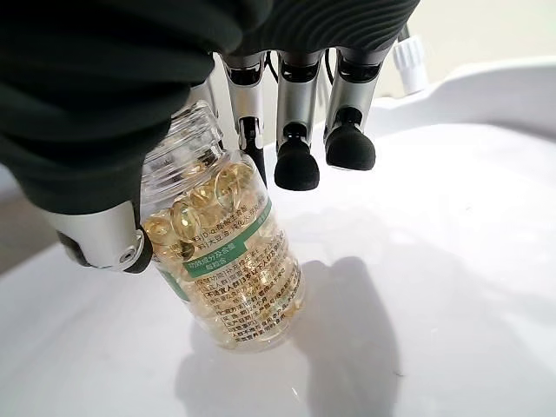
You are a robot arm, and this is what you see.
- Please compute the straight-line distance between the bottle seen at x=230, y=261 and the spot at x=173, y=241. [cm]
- roughly 2.1 cm
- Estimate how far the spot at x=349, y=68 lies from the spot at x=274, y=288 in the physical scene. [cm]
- roughly 9.1 cm
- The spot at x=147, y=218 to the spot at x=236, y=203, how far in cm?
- roughly 3.0 cm
